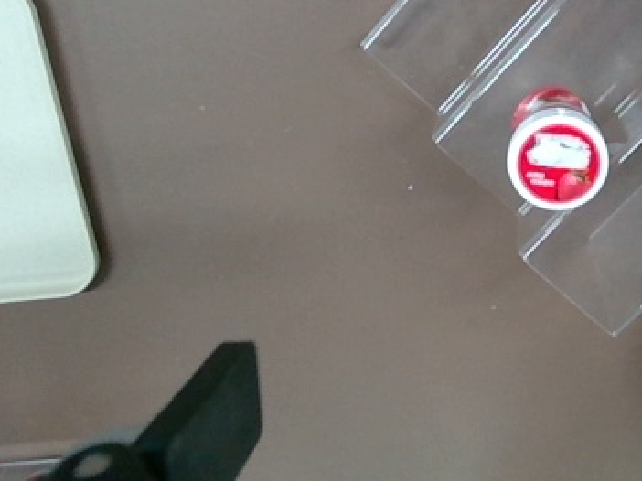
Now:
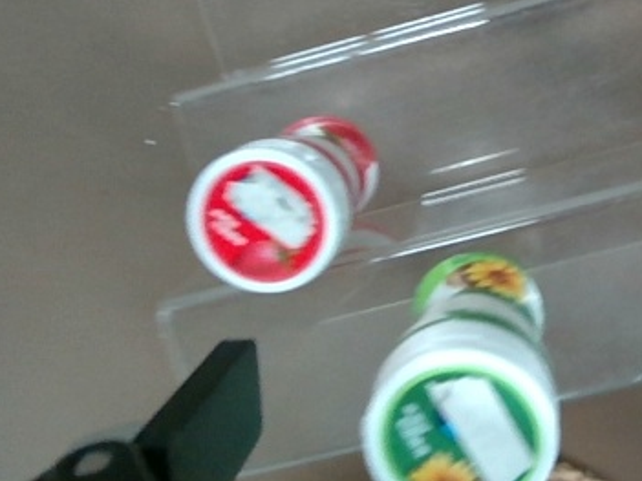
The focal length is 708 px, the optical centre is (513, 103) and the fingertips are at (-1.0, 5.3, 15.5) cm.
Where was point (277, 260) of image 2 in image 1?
[579, 181]
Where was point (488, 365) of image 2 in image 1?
out of view
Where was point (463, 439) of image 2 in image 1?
out of view
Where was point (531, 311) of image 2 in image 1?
out of view
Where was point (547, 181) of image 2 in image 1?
out of view
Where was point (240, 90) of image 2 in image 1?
[472, 108]
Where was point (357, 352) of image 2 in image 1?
out of view
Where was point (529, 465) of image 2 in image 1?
out of view
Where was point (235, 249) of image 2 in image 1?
[552, 189]
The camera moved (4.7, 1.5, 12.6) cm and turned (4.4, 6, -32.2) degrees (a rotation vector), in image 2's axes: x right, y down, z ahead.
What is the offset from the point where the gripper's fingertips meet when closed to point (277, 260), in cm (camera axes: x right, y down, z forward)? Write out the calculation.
Match in image 1: (579, 181)
Lens distortion: small
With the camera's turn undone = (579, 181) rotated by (-4.4, -6, 32.2) degrees = (442, 237)
Disparity in x = 442 − 277 = 165 px
Pixels from centre = 442 − 513 = -71 px
Depth = (focal length × move right − pixels from centre × move ahead) / disparity = (708 × 4.7 − (-71) × 12.6) / 165 = (3327.6 − (-894.6)) / 165 = 4222.2 / 165 = 25.6 cm
Right of the camera = (x − centre x) × depth / focal length = (277 − 513) × 25.6 / 708 = -8.5 cm
Down from the camera = (y − centre y) × depth / focal length = (260 − 103) × 25.6 / 708 = 5.7 cm
From the fingertips = (right, down, depth) − fingertips = (-8.5, 5.7, 25.6) − (-1.0, 5.3, 15.5) = (-7.5, 0.4, 10.1) cm
Between the fingers? no
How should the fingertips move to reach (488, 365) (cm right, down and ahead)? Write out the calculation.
Match in image 1: out of view, so can't triangulate
Estimated depth ≈ 19.1 cm
Right of the camera = (x − centre x) × depth / focal length = (488 − 513) × 19.1 / 708 = -0.7 cm
Down from the camera = (y − centre y) × depth / focal length = (365 − 103) × 19.1 / 708 = 7.1 cm
From the fingertips = (right, down, depth) − fingertips = (-0.7, 7.1, 19.1) − (-1.0, 5.3, 15.5) = (0.3, 1.8, 3.6) cm
Between the fingers? no
